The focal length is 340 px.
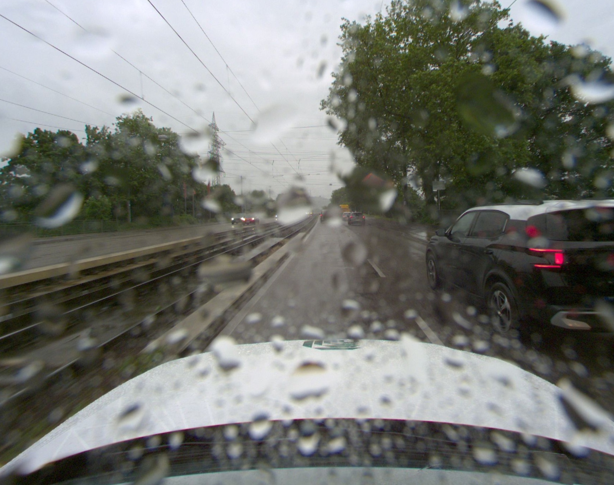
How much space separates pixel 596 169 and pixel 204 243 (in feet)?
97.3

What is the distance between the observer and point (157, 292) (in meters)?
8.19

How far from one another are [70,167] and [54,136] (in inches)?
154

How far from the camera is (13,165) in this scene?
1437 inches

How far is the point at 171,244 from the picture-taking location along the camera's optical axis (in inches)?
695

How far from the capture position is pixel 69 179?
3432 centimetres

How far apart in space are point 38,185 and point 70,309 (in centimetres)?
3468

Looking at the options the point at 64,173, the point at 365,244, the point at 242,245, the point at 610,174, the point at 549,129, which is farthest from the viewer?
the point at 64,173

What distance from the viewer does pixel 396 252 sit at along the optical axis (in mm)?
12237

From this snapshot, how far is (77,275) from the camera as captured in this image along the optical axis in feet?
33.8

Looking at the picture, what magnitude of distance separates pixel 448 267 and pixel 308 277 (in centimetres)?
341

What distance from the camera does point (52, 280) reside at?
9.51m

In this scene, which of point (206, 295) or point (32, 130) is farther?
point (32, 130)

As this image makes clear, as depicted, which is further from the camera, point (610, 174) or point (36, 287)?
point (610, 174)

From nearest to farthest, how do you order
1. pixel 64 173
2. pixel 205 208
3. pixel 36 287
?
1. pixel 36 287
2. pixel 64 173
3. pixel 205 208

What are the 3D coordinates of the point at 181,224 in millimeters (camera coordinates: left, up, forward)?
(18301, 2663, 51993)

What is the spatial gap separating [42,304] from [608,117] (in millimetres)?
36455

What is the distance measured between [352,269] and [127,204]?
127ft

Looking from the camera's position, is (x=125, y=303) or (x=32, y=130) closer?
(x=125, y=303)

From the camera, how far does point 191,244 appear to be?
1994 cm

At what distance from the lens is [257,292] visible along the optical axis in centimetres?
679

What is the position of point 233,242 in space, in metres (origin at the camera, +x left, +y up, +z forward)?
(4.16, 0.04, 20.16)

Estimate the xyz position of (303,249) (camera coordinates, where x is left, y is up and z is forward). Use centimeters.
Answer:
(8, -26, 1390)
